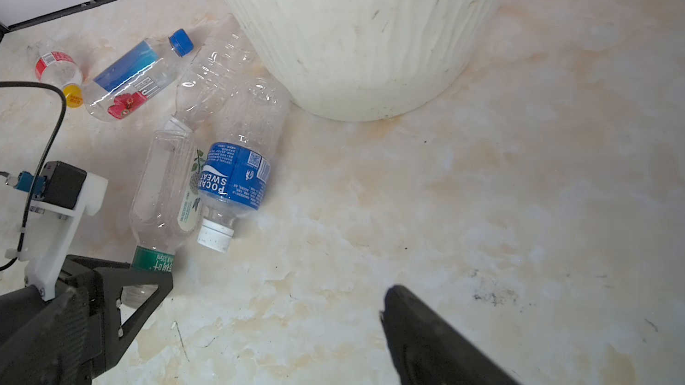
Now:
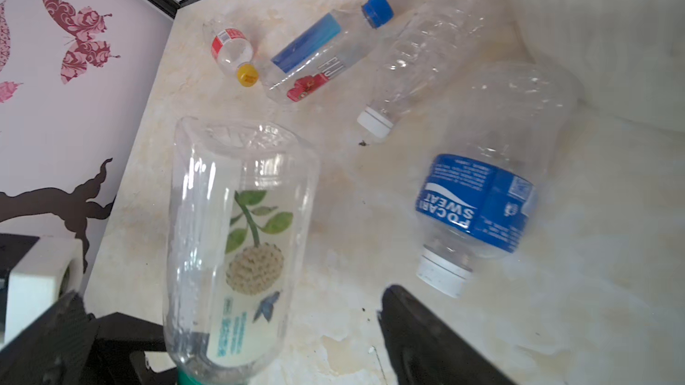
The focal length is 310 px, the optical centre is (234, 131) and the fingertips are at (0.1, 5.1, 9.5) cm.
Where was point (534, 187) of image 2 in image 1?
[263, 158]
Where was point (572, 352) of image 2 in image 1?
[293, 273]
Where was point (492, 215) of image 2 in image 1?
[237, 180]
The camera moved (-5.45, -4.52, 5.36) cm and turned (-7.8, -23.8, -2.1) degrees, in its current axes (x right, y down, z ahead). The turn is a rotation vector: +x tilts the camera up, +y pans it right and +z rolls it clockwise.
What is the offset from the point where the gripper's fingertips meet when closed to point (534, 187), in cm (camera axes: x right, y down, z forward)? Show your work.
In image 1: (263, 158)
Lens distortion: small
Without the rotation = (263, 158) rotated by (7.8, 23.8, 2.1) degrees = (406, 120)
Parallax in x = 406 - 534 = -128 px
Pixels from centre = 406 - 234 = 172 px
Depth = (focal length * move right - pixels from centre * move ahead) / parallax = (310 * (-5.45) - 172 * 5.36) / (-128) = (-1689.5 - 921.92) / (-128) = -2611.42 / (-128) = 20.4 cm
Right of the camera ~ 19.8 cm
Down from the camera ~ 3.5 cm
From the fingertips = (right, down, depth) - fingertips = (19.8, 3.5, 20.4) - (0.1, 5.1, 9.5) = (19.7, -1.6, 10.9) cm
Between the fingers? no
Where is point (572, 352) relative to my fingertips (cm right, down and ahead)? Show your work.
In image 1: (293, 273)
Lens distortion: small
Without the rotation = (293, 273) rotated by (7.8, 23.8, 2.1) degrees = (434, 249)
Parallax in x = 434 - 572 = -138 px
Pixels from centre = 434 - 234 = 200 px
Depth = (focal length * move right - pixels from centre * move ahead) / parallax = (310 * (-5.45) - 200 * 5.36) / (-138) = (-1689.5 - 1072) / (-138) = -2761.5 / (-138) = 20.0 cm
Right of the camera ~ 21.9 cm
Down from the camera ~ 13.4 cm
From the fingertips = (right, down, depth) - fingertips = (21.9, 13.4, 20.0) - (0.1, 5.1, 9.5) = (21.8, 8.3, 10.5) cm
Between the fingers? no
